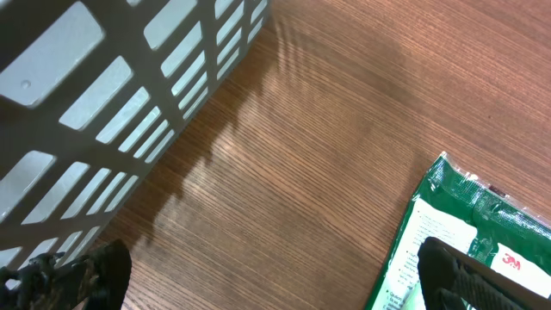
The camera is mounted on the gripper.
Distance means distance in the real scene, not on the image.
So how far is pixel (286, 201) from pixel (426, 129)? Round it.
14 centimeters
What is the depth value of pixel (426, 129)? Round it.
25 centimeters
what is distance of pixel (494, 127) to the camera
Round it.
26 centimeters
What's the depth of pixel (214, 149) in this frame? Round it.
23 centimeters
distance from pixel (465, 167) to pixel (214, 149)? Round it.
22 centimeters
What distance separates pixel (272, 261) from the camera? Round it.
22 centimeters
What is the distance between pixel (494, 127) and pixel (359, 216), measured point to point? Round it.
16 centimeters
